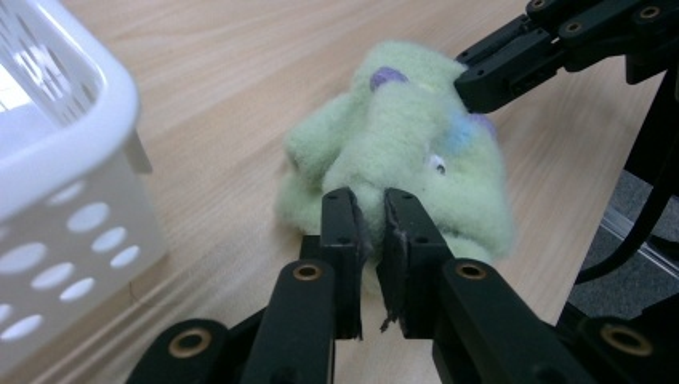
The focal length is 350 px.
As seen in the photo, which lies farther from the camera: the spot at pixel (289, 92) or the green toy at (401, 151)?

The spot at pixel (289, 92).

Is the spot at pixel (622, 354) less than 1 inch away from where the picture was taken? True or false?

False.

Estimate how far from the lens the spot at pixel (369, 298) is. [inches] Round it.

5 inches.

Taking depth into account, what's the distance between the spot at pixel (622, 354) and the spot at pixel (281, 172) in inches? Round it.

5 inches.

